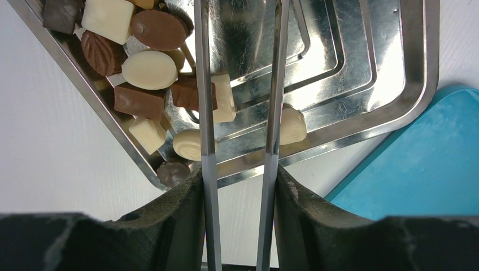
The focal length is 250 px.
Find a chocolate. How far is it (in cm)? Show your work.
Location: (138, 101)
Opposite edges: (115, 95), (163, 106)
Span in pixels = sqrt((163 - 115)^2 + (106 - 95)^2) = 49 px
Actual span ≈ 3.6 cm
Distance = focal length * actual span / span in pixels = 250 * 3.6 / 49 = 18.4 cm
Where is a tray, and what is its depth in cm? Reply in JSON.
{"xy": [363, 61], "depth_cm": 18.8}
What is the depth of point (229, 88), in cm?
18.7
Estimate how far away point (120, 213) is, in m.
0.269
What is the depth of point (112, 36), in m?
0.158
